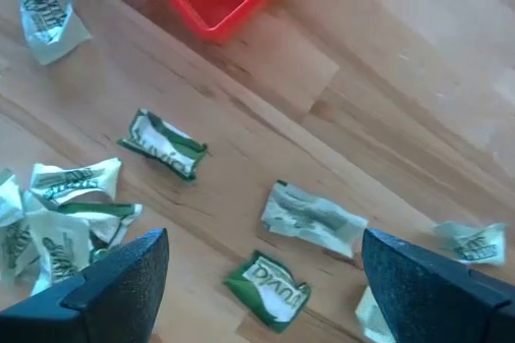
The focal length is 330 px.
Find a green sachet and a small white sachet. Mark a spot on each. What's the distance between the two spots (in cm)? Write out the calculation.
Green sachet: at (261, 283), depth: about 20.5 cm
Small white sachet: at (60, 184), depth: about 19.4 cm
Difference in the image plane: about 13.4 cm
Depth difference = 20.5 - 19.4 = 1.1 cm
Straight-line distance = sqrt(difference in the image plane^2 + depth difference^2) = sqrt(13.4^2 + 1.1^2) = 13.4 cm
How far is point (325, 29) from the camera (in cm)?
20.0
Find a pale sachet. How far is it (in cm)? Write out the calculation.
Pixel: (304, 217)
Opposite edges: (267, 202), (355, 240)
Size in pixels = sqrt((355 - 267)^2 + (240 - 202)^2) = 96 px
True size: about 5.9 cm
Distance from the camera = focal length * true size / size in pixels = 330 * 5.9 / 96 = 20.3 cm
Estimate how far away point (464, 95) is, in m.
0.204
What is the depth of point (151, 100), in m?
0.202
